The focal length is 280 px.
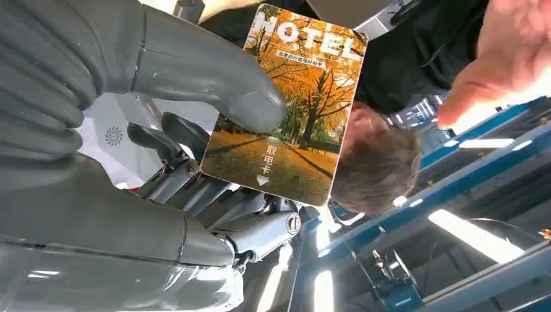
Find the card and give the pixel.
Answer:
(290, 103)

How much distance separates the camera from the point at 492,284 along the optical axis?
2020 millimetres

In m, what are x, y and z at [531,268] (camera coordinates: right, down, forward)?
(1.825, 0.791, 1.989)

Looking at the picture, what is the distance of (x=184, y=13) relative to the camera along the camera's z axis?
49.1 centimetres

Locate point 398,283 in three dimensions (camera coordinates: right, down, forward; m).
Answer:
(0.882, 0.899, 2.005)

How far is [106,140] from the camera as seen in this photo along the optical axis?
1.388 meters

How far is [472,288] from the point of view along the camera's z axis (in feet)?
6.667

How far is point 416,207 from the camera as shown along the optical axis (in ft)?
11.686

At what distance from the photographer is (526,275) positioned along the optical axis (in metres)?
1.994

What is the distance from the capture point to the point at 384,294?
1.996m

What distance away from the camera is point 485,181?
346.2 centimetres
